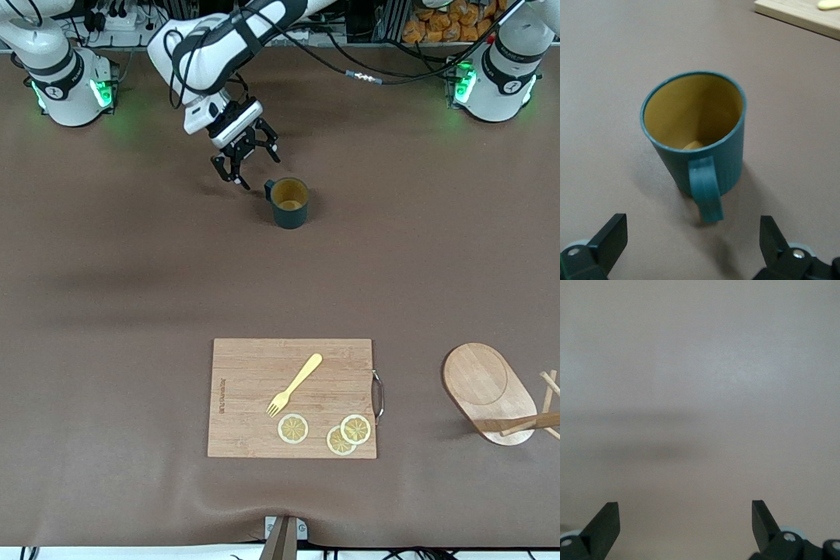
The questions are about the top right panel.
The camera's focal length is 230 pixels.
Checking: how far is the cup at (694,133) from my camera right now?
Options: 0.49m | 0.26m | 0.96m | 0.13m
0.26m
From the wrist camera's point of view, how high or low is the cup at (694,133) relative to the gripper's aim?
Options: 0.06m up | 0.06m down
0.06m up
